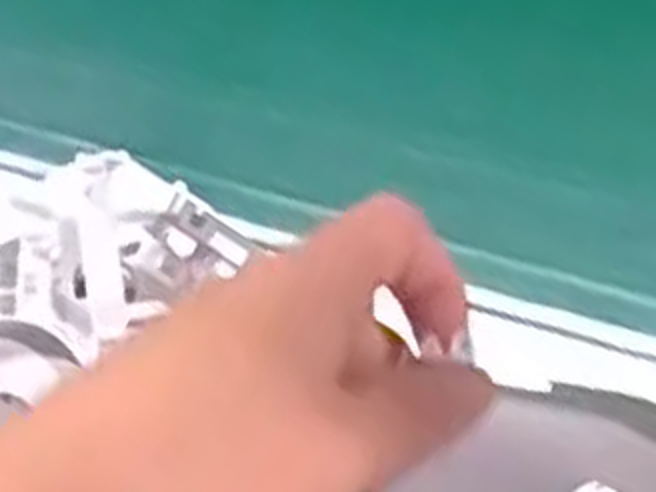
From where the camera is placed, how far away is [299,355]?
0.285 meters

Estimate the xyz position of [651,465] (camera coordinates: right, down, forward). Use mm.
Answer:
(70, 48, 328)

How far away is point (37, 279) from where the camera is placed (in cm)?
45.1

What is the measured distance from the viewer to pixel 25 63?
99.1 cm

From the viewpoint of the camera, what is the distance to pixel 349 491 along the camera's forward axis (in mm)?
293

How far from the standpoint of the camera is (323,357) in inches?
11.49

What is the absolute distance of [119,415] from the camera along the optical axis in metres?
0.266

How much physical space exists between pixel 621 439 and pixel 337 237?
7.8 cm

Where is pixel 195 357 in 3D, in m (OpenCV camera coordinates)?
(-0.025, 0.021, 0.273)

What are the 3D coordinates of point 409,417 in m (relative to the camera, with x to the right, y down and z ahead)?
(0.017, 0.037, 0.319)

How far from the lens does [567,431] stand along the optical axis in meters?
0.326

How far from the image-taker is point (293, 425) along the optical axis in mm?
281

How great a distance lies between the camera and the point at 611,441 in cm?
32.7
